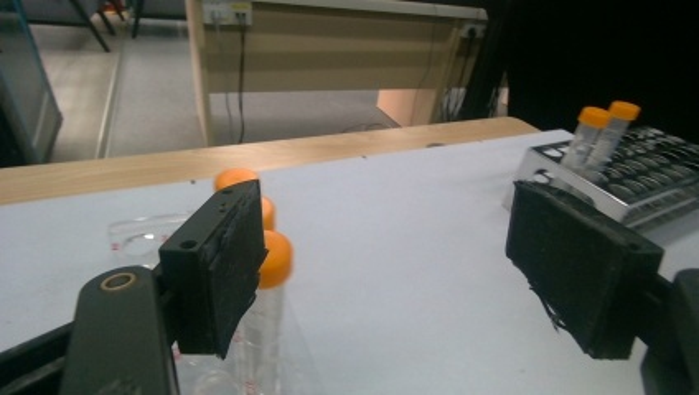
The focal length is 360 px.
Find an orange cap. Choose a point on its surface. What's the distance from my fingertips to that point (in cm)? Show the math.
Where the fingertips would meet: pixel (380, 203), depth ≈ 11.2 cm
Orange cap: pixel (276, 269), depth ≈ 12.6 cm
Forward = object depth - fingertip depth = 12.6 - 11.2 = 1.4 cm
Right of the fingertips ≈ -3.5 cm
Down from the fingertips ≈ 2.3 cm
Total distance = sqrt(forward^2 + right^2 + down^2) = sqrt(1.4^2 + (-3.5)^2 + 2.3^2) = 4.4 cm
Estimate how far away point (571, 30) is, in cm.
115.8
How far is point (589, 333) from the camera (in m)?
0.07
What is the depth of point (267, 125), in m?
2.02
